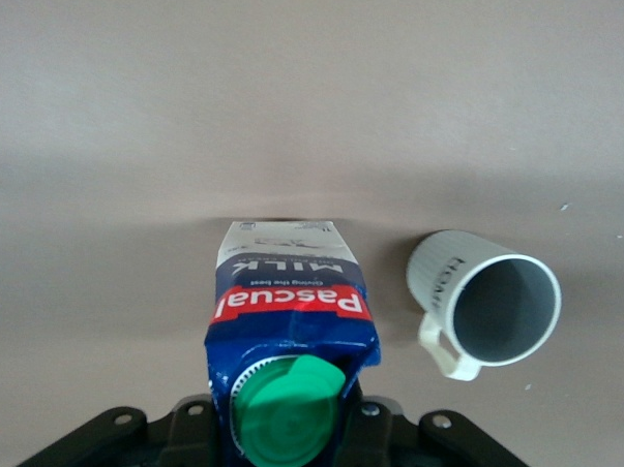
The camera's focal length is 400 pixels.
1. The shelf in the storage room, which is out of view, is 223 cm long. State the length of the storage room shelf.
223 cm
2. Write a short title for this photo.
Carton and mug beside gripper
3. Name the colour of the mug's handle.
White
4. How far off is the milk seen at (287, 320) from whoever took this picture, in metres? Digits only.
0.120
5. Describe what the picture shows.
A blue, red and white Pascual milk carton with a green cap sits between black gripper fingers, with a white mug lying on its side to the right on a plain pale surface.
